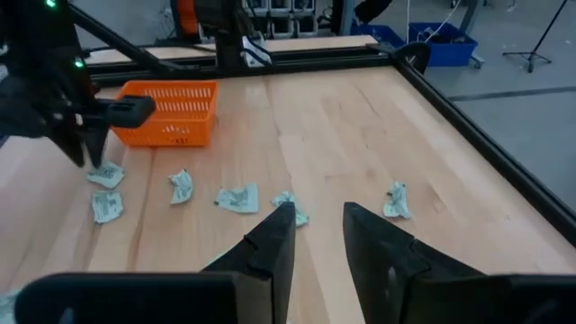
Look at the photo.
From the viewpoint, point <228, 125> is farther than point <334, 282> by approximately 7.4 inches.
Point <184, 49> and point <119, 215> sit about 19.0 inches from each other.
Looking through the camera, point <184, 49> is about 27.2 inches away.
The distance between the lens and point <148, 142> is 17.0 inches.
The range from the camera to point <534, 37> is 125.1 inches.
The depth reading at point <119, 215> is 13.8 inches.
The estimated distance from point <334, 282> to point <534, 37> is 164.8 inches.
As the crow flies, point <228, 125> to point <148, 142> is 4.9 inches.
